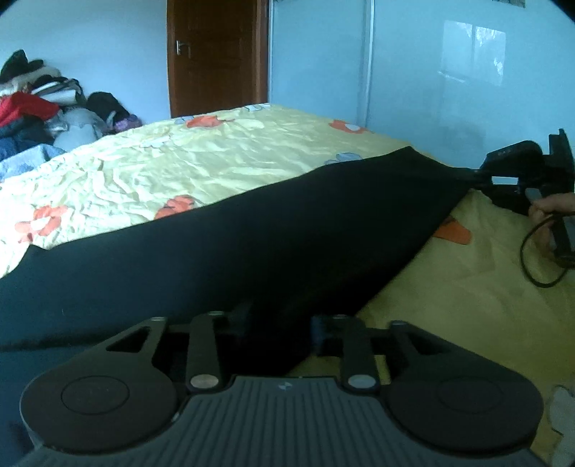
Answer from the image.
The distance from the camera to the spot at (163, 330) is 8.4 cm.
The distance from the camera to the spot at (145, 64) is 163.0 cm.
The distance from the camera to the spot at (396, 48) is 63.2 cm.
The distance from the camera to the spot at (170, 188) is 29.0 cm.
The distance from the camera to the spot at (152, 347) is 7.3 cm.
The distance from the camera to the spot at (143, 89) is 174.4 cm.
